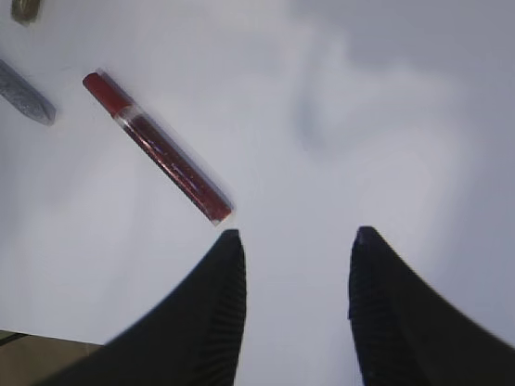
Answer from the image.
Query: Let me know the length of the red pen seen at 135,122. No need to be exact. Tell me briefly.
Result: From one end to the other, the red pen seen at 135,122 is roughly 13cm.
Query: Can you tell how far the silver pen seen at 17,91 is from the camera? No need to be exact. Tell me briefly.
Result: Seen from the camera, the silver pen seen at 17,91 lies at a depth of 32cm.
